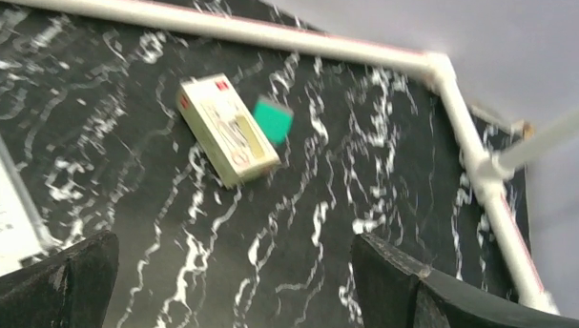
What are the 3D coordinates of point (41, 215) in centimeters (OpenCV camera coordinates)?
(-20.9, 4.3, 32.8)

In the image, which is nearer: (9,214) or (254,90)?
(9,214)

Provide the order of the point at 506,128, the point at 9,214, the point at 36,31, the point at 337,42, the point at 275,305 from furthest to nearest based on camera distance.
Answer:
the point at 506,128 > the point at 337,42 > the point at 36,31 > the point at 275,305 > the point at 9,214

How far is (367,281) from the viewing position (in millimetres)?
132

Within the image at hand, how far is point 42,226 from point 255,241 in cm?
18.8

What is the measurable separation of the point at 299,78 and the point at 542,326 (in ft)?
1.631

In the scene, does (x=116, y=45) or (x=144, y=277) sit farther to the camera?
(x=116, y=45)

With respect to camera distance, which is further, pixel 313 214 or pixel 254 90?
pixel 254 90

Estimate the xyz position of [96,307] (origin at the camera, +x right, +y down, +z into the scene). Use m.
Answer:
(-0.060, 0.044, 0.121)

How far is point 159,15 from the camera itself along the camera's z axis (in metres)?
0.472

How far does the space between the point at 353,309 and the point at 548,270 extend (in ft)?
1.005

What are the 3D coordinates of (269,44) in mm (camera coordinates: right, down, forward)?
(-27, -151, 535)

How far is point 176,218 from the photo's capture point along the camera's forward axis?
0.377 meters

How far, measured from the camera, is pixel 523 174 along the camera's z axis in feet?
2.076

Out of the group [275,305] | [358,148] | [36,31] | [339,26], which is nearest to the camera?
[275,305]

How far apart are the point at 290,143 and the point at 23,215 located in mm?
279

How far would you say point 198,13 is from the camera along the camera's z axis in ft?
1.623

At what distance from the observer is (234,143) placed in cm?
40.3

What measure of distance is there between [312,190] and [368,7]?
0.296 meters

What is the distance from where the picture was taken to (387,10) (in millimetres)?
599

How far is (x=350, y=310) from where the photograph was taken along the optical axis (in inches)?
15.77

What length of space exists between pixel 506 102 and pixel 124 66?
22.13 inches

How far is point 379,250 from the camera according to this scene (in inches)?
4.86
